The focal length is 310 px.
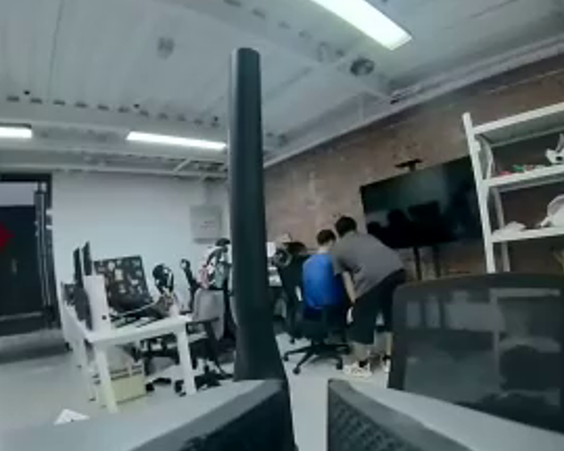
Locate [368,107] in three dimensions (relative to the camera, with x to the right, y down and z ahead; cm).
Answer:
(109.1, -151.2, 378.5)

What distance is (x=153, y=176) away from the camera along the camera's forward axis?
548.5 cm

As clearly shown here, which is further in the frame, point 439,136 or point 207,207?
point 207,207

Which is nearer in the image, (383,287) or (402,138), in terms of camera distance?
(383,287)

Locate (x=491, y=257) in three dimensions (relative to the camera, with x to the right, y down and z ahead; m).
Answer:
(1.634, 0.253, 2.153)

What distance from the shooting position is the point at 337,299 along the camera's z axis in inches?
111.88

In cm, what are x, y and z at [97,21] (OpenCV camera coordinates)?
(-148.6, -160.4, 208.2)

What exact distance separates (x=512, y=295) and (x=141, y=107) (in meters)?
4.104

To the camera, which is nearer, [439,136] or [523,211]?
[523,211]

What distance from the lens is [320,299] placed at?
2870 millimetres

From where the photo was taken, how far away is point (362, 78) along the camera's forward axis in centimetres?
317.5

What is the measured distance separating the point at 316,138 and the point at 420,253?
2.209 meters

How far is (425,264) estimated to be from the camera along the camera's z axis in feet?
10.282

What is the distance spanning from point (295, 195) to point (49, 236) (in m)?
4.141

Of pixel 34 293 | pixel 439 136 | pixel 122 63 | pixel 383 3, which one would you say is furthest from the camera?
pixel 34 293

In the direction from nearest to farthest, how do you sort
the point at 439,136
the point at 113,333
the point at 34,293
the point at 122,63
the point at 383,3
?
the point at 113,333, the point at 383,3, the point at 122,63, the point at 439,136, the point at 34,293

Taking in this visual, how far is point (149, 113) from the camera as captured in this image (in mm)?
3815

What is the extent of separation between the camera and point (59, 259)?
14.852 ft

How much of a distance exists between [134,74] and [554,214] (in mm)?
3959

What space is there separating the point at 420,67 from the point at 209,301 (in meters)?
3.304

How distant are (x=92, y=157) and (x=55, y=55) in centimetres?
262.9

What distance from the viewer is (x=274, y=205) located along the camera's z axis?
207.40 inches

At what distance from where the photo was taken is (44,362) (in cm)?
348.8
